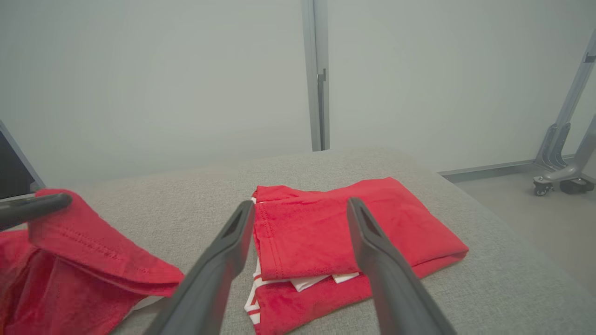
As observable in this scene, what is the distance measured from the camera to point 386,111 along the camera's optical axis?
31.09 inches

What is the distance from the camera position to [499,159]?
0.948 m

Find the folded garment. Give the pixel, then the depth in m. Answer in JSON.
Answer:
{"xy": [326, 232], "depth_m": 0.234}

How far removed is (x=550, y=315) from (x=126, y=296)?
370 mm

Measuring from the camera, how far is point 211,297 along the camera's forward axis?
0.062m

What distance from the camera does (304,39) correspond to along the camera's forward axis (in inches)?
25.82

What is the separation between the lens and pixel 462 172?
968 millimetres

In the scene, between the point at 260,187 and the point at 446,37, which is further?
the point at 446,37

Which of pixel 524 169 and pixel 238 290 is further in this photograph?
pixel 524 169

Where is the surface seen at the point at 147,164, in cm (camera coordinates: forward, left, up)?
(79.1, 51.8, 7.9)

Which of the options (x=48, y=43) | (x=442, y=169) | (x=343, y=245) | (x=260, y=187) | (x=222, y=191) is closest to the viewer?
(x=343, y=245)

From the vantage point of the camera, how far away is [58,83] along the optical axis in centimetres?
63.7

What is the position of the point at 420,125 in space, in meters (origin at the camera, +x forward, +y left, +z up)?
(0.830, -0.450, 0.224)

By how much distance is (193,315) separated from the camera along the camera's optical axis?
56 mm

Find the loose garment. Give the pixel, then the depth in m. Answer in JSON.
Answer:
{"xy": [84, 270], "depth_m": 0.168}

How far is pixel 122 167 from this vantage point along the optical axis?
2.583 feet

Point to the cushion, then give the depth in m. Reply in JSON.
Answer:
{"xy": [489, 279], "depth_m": 0.215}

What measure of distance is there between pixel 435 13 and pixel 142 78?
0.879 metres

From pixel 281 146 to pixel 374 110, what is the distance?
34.6 cm

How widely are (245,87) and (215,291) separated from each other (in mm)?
733
